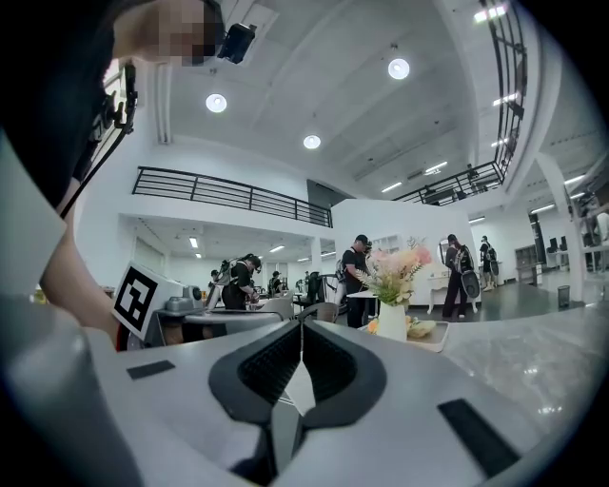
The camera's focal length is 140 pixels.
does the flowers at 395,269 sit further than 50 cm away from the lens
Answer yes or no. no
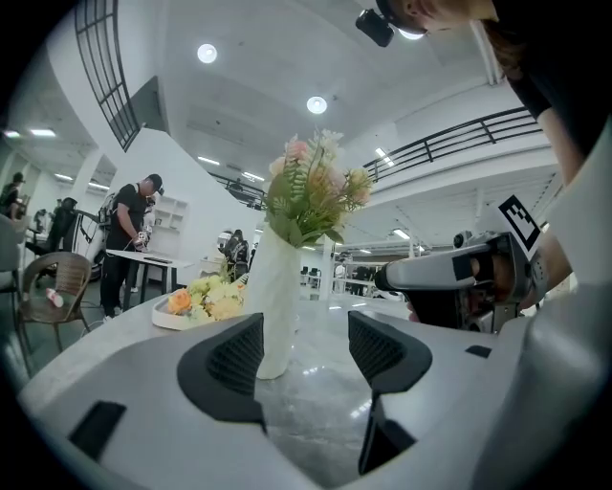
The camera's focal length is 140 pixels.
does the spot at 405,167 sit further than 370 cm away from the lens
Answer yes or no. no
